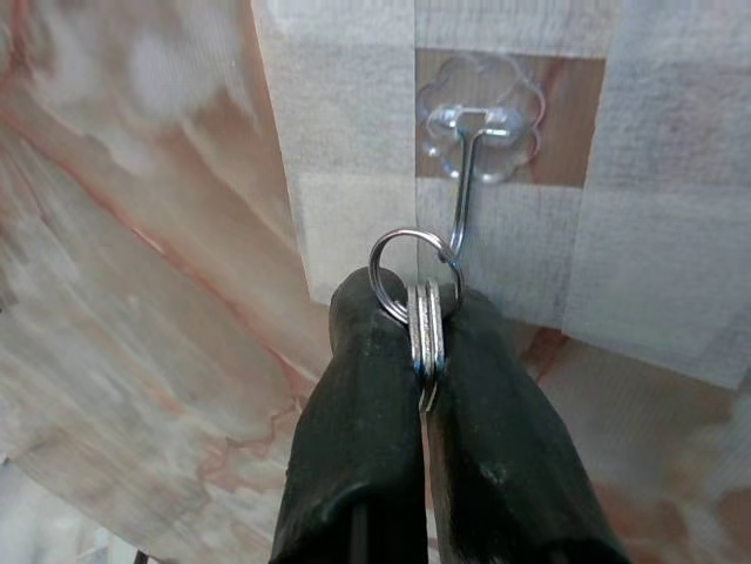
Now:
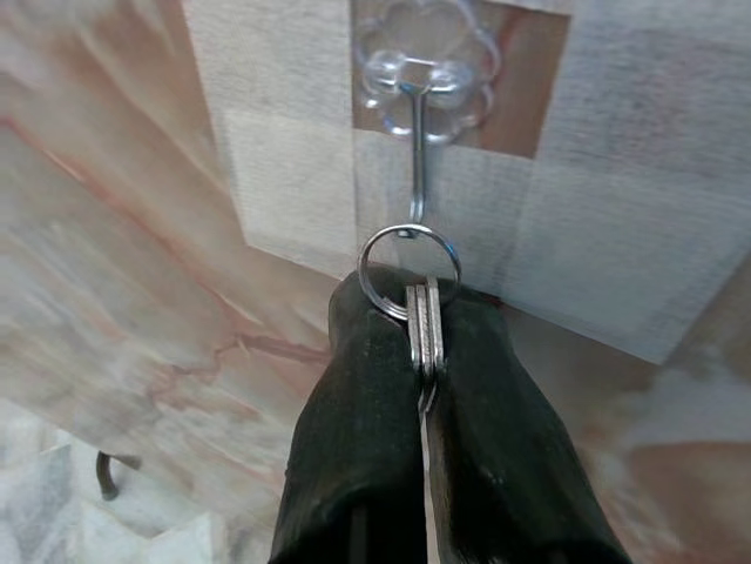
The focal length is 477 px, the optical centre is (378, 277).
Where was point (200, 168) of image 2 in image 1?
[272, 229]
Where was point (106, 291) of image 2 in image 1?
[170, 363]
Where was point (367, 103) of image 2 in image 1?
[429, 152]
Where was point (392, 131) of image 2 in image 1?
[451, 175]
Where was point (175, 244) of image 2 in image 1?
[242, 307]
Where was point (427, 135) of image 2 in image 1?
[481, 175]
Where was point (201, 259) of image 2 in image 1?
[266, 319]
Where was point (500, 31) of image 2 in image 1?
[544, 78]
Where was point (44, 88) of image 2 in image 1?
[142, 172]
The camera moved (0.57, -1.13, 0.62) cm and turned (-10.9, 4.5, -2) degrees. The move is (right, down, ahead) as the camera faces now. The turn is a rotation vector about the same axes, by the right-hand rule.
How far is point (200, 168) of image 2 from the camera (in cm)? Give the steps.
Match in image 1: (272, 229)
Lens distortion: small
Without the rotation = (272, 229) rotated by (10.9, -4.5, 2) degrees = (230, 128)
Disparity in y = 128 - 168 = -40 px
Pixels from centre = 128 - 277 = -149 px
Depth = (focal length × move down - pixels from centre × move ahead) / disparity = (477 × (-1.13) - (-149) × 0.62) / (-40) = (-539.01 - (-92.38)) / (-40) = -446.63 / (-40) = 11.2 cm
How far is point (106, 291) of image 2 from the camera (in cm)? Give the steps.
Match in image 1: (170, 363)
Lens distortion: small
Without the rotation = (170, 363) rotated by (10.9, -4.5, 2) degrees = (126, 265)
Disparity in y = 265 - 291 = -26 px
Pixels from centre = 265 - 277 = -12 px
Depth = (focal length × move down - pixels from centre × move ahead) / disparity = (477 × (-1.13) - (-12) × 0.62) / (-26) = (-539.01 - (-7.44)) / (-26) = -531.57 / (-26) = 20.4 cm
